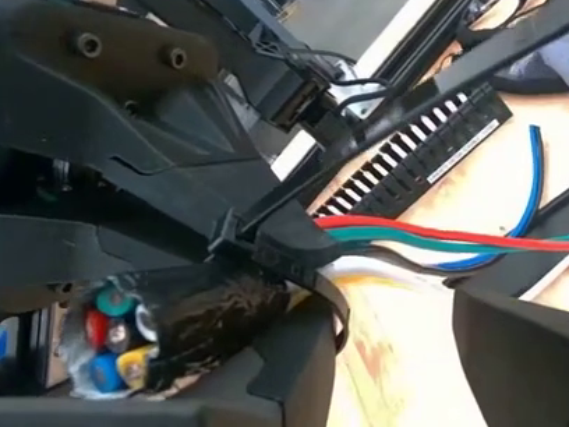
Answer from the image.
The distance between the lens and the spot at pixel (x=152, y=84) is 12.4 centimeters.
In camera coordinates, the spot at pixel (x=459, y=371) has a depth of 32.2 centimeters.
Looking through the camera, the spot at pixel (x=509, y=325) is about 7.4 centimeters away.
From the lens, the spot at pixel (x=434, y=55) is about 55.5 centimeters away.
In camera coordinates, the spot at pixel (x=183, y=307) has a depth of 6.3 centimeters.
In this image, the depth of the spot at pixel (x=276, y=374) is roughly 6.6 centimeters.
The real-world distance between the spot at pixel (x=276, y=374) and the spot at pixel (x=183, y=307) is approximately 1.7 centimeters.
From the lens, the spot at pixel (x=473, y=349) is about 8.6 centimeters away.
